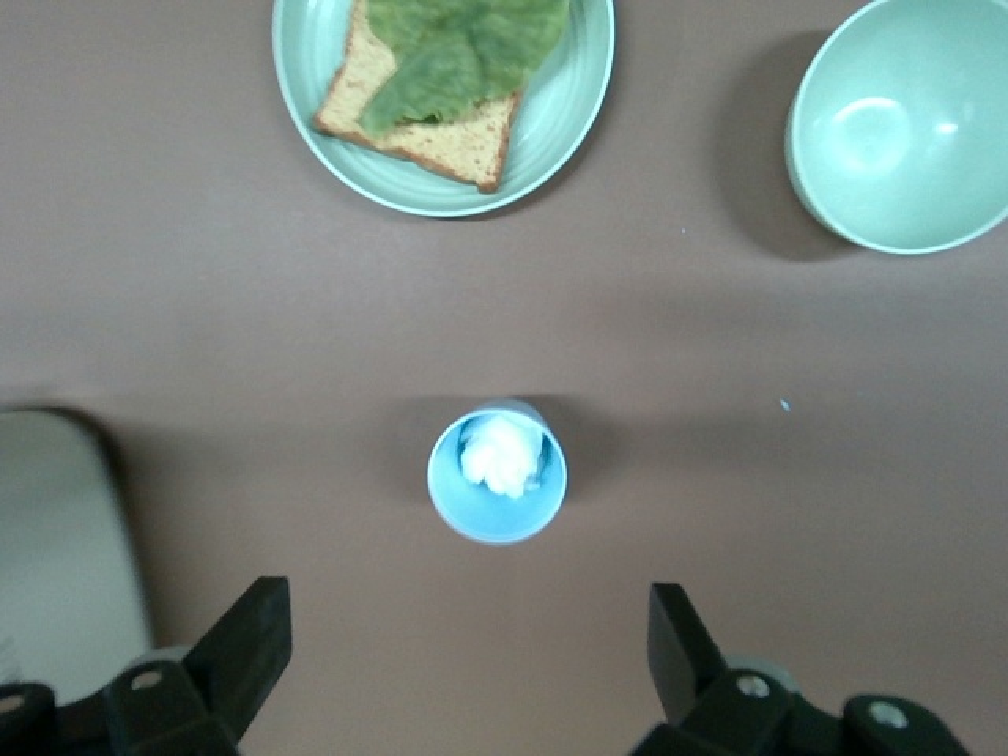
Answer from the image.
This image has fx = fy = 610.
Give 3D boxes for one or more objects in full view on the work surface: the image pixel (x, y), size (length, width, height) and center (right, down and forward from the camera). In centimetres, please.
1. light blue cup: [471, 511]; [7.8, 7.5, 7.4]; [-0.2, 5.4, 38.4] cm

